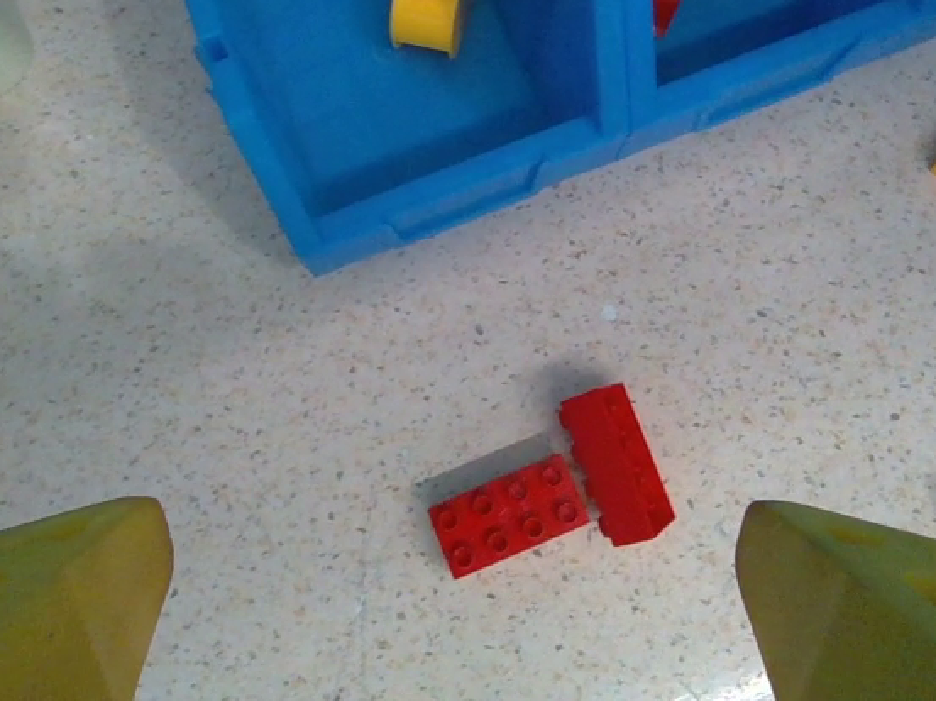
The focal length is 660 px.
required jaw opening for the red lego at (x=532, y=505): 3 cm
